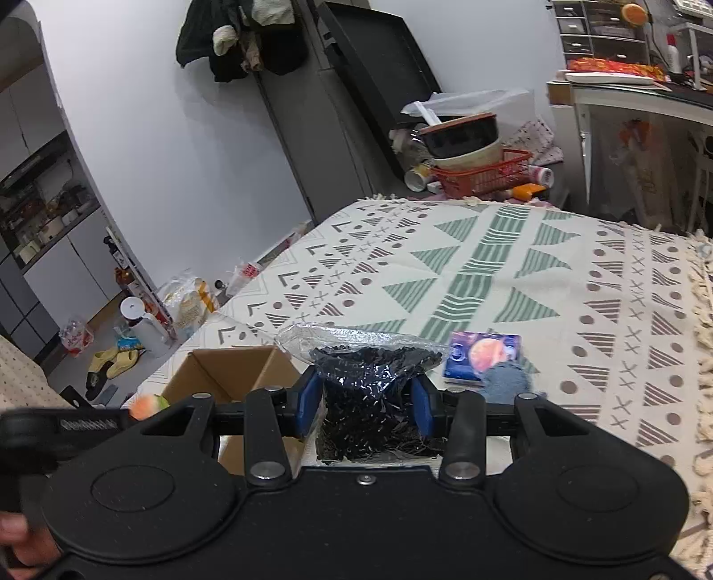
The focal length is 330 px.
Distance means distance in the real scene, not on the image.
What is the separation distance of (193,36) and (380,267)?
1268mm

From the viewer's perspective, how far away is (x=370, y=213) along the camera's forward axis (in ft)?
2.218

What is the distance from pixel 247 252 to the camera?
155.0 centimetres

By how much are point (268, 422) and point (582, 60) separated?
0.792 metres

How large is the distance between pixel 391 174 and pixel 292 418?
81.3cm

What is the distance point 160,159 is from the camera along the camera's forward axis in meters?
1.122

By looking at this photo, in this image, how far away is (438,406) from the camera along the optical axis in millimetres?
93

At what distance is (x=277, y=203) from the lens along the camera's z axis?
1626 millimetres

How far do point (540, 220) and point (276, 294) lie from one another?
46.0 cm

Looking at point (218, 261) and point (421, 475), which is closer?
point (421, 475)

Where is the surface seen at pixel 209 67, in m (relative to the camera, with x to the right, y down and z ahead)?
(-0.707, -1.024, 1.129)

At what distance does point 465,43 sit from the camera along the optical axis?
74.1 cm

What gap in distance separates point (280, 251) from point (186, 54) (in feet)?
3.506

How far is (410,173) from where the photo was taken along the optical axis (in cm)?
80.7

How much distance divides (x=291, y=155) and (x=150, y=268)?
89.2 cm

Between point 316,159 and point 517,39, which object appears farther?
point 316,159

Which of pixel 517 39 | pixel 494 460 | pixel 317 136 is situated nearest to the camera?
pixel 494 460

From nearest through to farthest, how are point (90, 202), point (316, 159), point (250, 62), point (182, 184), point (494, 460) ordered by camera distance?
point (494, 460) → point (250, 62) → point (182, 184) → point (316, 159) → point (90, 202)

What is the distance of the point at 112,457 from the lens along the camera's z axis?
0.157ft

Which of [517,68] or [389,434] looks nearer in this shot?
[389,434]

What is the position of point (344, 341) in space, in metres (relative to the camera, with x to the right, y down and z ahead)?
(-0.009, 0.020, 0.136)

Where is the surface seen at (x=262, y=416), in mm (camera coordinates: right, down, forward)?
(-26, 31, 78)

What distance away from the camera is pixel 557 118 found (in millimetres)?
413
